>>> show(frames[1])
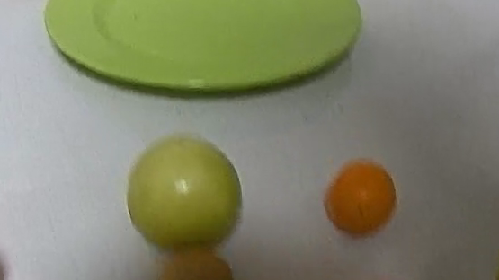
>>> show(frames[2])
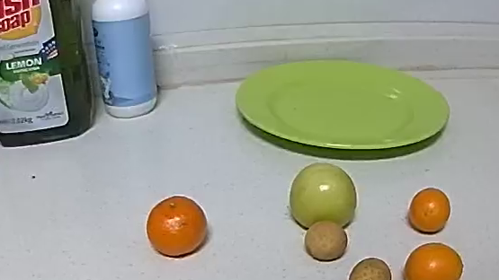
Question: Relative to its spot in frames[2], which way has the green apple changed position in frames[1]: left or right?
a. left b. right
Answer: a. left

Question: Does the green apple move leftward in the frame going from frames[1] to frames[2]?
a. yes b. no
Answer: b. no

